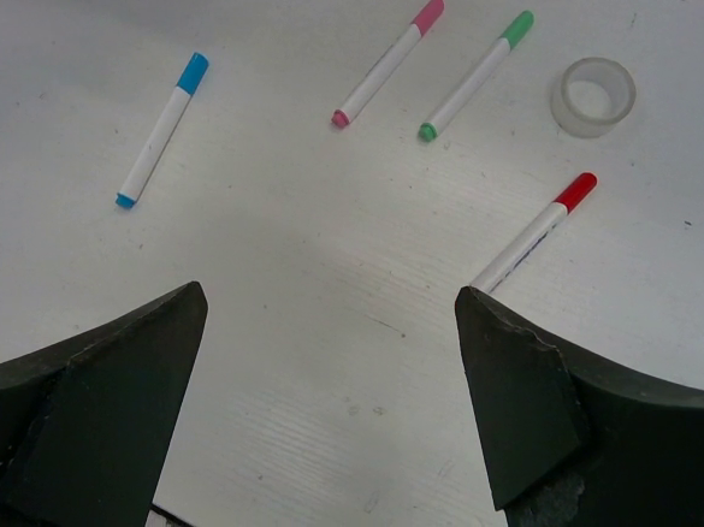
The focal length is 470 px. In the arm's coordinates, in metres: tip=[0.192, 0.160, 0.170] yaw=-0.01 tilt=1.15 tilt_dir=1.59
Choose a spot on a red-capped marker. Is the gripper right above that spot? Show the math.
Red-capped marker: pixel (554, 214)
Where the gripper would land: (354, 336)
Gap right in the image ~ 0.128 m
Gap up in the image ~ 0.076 m
Image right, in the arm's axes = (cos(yaw), sin(yaw)) = (cos(-0.01), sin(-0.01)) = (1.000, -0.010)
Image up, in the arm's axes = (-sin(yaw), cos(yaw)) = (0.010, 1.000)
Move = gap right * image right + gap up * image up = 0.128 * (1.000, -0.010) + 0.076 * (0.010, 1.000) = (0.129, 0.075) m
Target = tip + move = (0.192, 0.160) + (0.129, 0.075) = (0.321, 0.235) m
Distance to move = sqrt(0.129**2 + 0.075**2) = 0.149 m
Lined up (within 0.02 m)? 0.149 >= 0.02, so no
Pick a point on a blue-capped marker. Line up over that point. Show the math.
Blue-capped marker: pixel (195, 70)
Where the gripper would land: (354, 336)
Gap right in the image ~ -0.116 m
Gap up in the image ~ 0.186 m
Image right, in the arm's axes = (cos(yaw), sin(yaw)) = (cos(-0.01), sin(-0.01)) = (1.000, -0.010)
Image up, in the arm's axes = (-sin(yaw), cos(yaw)) = (0.010, 1.000)
Move = gap right * image right + gap up * image up = -0.116 * (1.000, -0.010) + 0.186 * (0.010, 1.000) = (-0.114, 0.187) m
Target = tip + move = (0.192, 0.160) + (-0.114, 0.187) = (0.078, 0.347) m
Distance to move = sqrt((-0.114)**2 + 0.187**2) = 0.219 m
Lined up already (within 0.02 m)? 0.219 >= 0.02, so no
